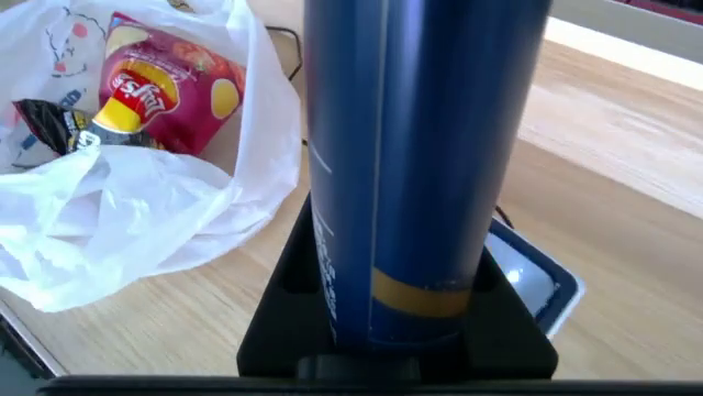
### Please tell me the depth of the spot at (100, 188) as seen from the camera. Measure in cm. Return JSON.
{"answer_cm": 22.8}

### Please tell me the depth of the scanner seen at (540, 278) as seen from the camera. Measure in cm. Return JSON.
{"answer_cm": 25.6}

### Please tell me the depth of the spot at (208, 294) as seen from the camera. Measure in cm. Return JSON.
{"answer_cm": 28.7}

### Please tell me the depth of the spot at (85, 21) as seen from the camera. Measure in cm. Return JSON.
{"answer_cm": 36.5}

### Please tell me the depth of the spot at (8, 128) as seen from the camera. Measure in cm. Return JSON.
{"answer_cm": 31.6}

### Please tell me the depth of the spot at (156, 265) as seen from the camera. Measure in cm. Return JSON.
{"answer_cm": 25.4}

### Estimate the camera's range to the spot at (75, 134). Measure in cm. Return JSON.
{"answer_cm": 27.9}

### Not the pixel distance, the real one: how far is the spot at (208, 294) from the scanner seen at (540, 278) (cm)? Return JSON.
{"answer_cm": 25.4}

